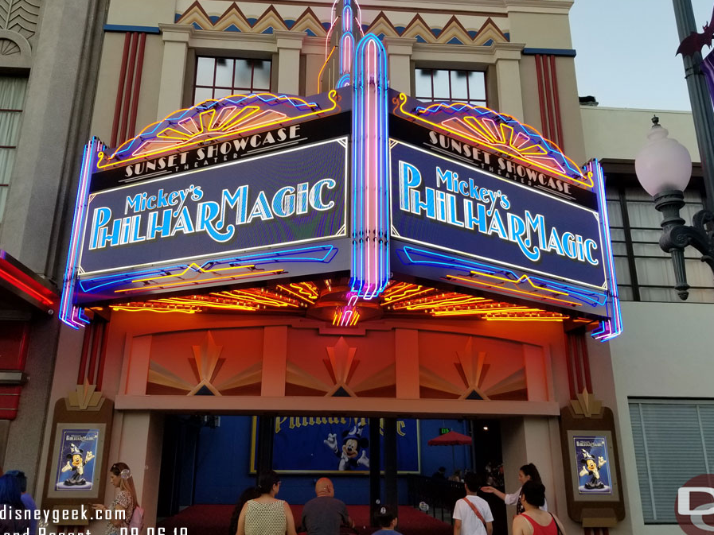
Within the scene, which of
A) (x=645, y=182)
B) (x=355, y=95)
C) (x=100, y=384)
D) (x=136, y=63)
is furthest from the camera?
(x=136, y=63)

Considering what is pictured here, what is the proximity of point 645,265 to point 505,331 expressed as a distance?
3555 mm

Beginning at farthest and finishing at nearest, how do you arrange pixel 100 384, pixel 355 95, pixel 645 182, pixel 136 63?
pixel 136 63
pixel 100 384
pixel 355 95
pixel 645 182

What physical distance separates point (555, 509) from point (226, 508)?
12.7 m

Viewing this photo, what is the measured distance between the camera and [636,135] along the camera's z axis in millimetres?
14159

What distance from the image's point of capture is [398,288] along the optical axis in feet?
32.7

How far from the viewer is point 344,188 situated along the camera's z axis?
8.41 m

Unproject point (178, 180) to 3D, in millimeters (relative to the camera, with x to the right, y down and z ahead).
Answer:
(-2652, -1303, 9784)

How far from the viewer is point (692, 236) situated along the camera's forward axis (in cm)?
570

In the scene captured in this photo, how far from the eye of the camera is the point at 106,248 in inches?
388

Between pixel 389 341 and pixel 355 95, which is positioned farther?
pixel 389 341

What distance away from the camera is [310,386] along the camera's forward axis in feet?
37.9

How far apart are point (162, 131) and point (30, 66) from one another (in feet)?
15.3

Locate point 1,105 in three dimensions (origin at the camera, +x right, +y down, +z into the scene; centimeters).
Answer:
(-701, -320, 1287)

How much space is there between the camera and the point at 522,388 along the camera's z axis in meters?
12.1

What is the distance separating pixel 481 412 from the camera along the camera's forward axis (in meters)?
11.6

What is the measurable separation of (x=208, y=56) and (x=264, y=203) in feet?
21.1

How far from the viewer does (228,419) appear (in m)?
23.0

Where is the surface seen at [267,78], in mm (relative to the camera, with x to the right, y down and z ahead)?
(-1883, -4002, 13895)

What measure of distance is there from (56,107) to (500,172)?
8.46 meters

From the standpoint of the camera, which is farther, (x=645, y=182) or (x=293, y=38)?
(x=293, y=38)

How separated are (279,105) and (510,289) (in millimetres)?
4257
